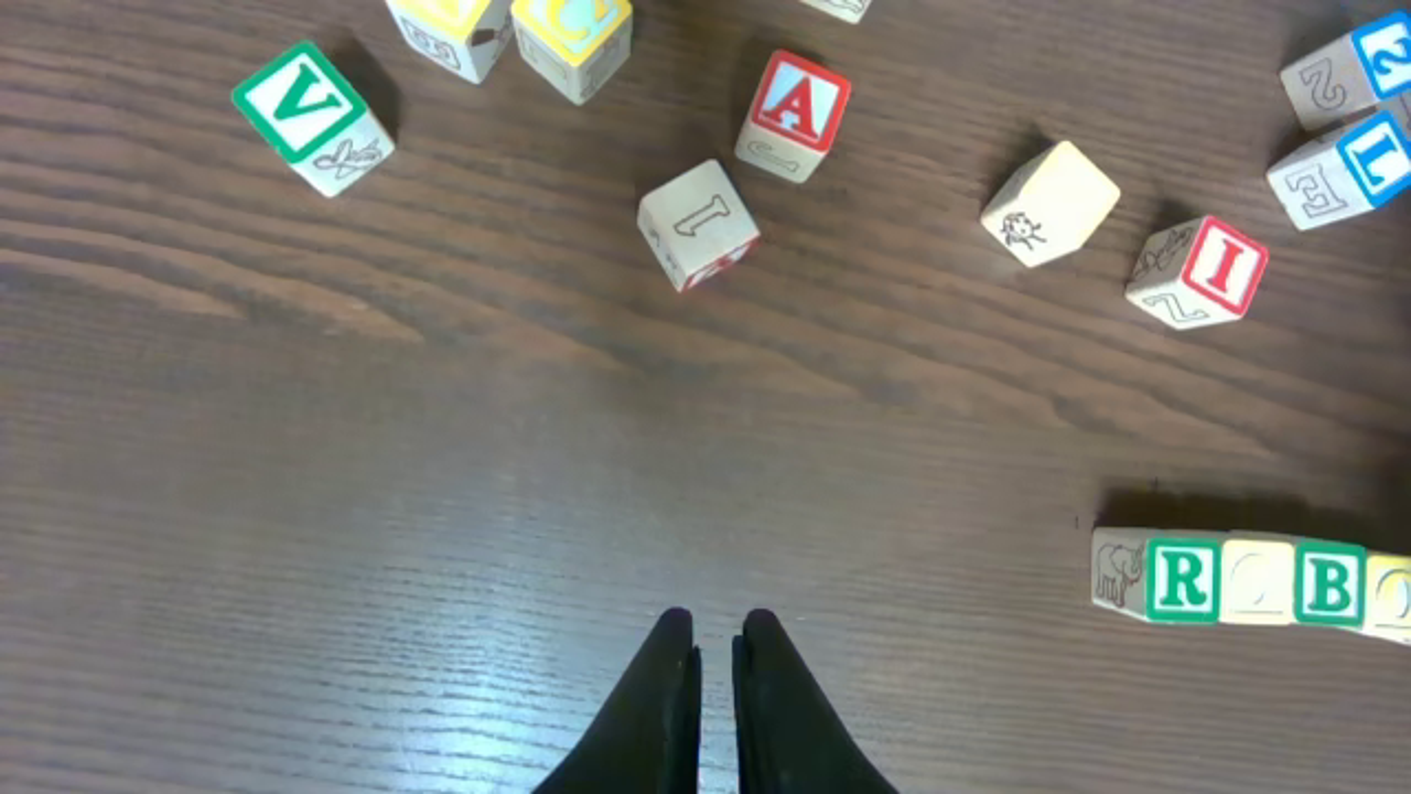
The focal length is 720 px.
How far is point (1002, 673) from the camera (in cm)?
27.4
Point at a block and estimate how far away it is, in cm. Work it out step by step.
Location: (796, 111)
Endpoints: (772, 173), (815, 64)
Size in the image = √((815 − 772)² + (173 − 64)²) = 117 px
Real size ≈ 3.9 cm
Depth = focal length × real size / size in the image = 720 × 3.9 / 117 = 24.0 cm
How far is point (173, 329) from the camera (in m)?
0.239
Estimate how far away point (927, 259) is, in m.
0.279
